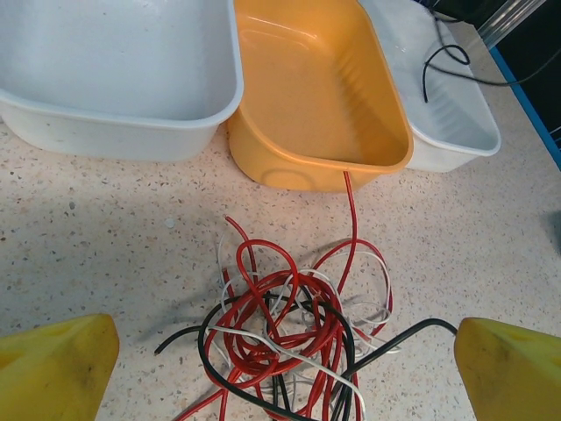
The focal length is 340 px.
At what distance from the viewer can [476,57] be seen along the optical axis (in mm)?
633

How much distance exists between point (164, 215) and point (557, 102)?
742 mm

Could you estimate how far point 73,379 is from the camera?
0.08 metres

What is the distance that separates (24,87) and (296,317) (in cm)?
25.8

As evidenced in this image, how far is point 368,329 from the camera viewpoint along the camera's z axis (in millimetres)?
281

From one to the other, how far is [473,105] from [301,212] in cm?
28.2

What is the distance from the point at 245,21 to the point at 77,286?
12.40 inches

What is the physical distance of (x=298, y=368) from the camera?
242mm

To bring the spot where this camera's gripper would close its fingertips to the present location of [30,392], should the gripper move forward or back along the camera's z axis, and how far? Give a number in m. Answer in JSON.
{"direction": "back", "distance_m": 0.029}

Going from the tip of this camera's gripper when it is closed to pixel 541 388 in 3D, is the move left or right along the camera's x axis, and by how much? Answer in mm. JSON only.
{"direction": "right", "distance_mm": 48}

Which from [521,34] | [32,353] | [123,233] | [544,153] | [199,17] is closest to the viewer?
[32,353]

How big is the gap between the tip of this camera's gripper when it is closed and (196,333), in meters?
0.15

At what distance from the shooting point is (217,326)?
198 millimetres

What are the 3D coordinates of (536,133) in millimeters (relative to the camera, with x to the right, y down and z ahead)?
(454, -135, 598)

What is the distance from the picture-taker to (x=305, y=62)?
15.40 inches

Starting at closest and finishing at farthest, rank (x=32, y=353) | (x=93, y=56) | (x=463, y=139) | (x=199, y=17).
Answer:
(x=32, y=353)
(x=93, y=56)
(x=199, y=17)
(x=463, y=139)

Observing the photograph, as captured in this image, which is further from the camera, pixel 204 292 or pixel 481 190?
pixel 481 190

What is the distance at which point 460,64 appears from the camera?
17.36 inches

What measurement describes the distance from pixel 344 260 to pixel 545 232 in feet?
1.15

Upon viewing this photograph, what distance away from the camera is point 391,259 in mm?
326

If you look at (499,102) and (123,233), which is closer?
(123,233)

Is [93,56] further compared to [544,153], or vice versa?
[544,153]

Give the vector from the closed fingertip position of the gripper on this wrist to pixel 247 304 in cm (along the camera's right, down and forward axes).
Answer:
(-2.4, 3.0, 13.9)

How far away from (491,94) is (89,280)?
0.66 metres

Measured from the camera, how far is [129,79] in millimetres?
283

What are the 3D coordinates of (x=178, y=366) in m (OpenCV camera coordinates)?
(-0.064, 0.098, 0.212)

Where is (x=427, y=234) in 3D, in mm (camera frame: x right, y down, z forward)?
(156, 26, 362)
